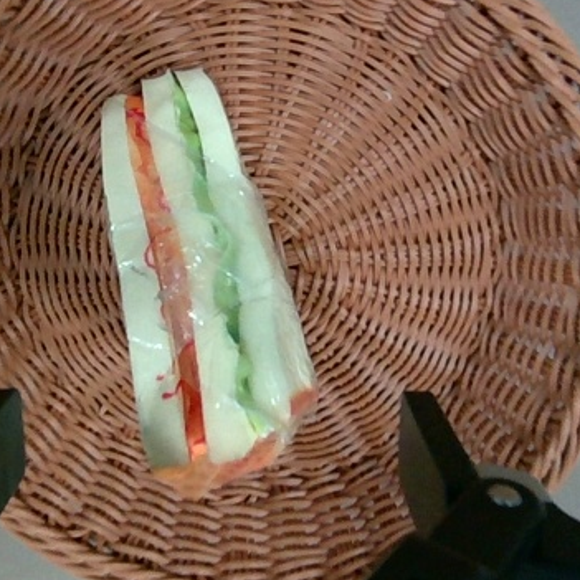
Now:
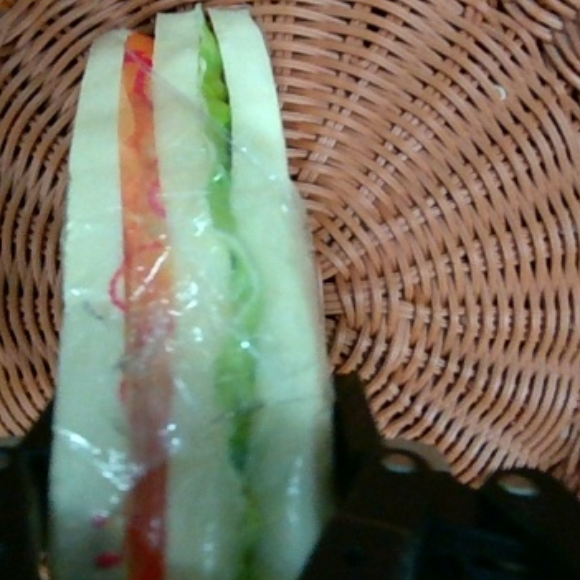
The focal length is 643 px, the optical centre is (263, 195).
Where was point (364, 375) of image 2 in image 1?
[322, 305]
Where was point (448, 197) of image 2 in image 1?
[360, 173]
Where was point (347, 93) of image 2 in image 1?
[280, 111]
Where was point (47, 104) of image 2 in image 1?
[77, 147]
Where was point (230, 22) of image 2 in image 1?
[191, 78]
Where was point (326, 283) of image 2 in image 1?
[285, 244]
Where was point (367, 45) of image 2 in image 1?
[289, 77]
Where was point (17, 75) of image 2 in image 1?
[53, 129]
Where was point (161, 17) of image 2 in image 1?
[145, 82]
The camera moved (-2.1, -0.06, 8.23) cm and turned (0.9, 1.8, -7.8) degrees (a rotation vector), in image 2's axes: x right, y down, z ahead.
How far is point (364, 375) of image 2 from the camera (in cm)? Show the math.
In image 1: (322, 305)
Lens distortion: small
Corrected for the turn = (322, 305) rotated by (-0.9, -1.8, 7.8) degrees = (286, 321)
Parallax in x = 286 - 364 = -78 px
Pixels from centre = 286 - 263 = 23 px
Depth = (focal length * move right - pixels from centre * move ahead) / parallax = (643 * (-2.1) - 23 * 8.23) / (-78) = (-1350.3 - 189.29) / (-78) = -1539.59 / (-78) = 19.7 cm
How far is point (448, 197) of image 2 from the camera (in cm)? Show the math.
In image 1: (360, 173)
Lens distortion: small
Corrected for the turn = (360, 173) rotated by (-0.9, -1.8, 7.8) degrees = (341, 195)
Parallax in x = 341 - 448 = -107 px
Pixels from centre = 341 - 263 = 78 px
Depth = (focal length * move right - pixels from centre * move ahead) / parallax = (643 * (-2.1) - 78 * 8.23) / (-107) = (-1350.3 - 641.94) / (-107) = -1992.24 / (-107) = 18.6 cm
